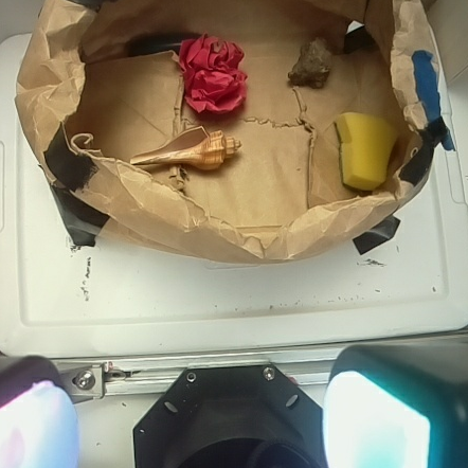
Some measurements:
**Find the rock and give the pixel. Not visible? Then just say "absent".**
<311, 63>

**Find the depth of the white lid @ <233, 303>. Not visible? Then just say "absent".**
Around 27.8 cm

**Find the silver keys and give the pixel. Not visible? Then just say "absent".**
absent

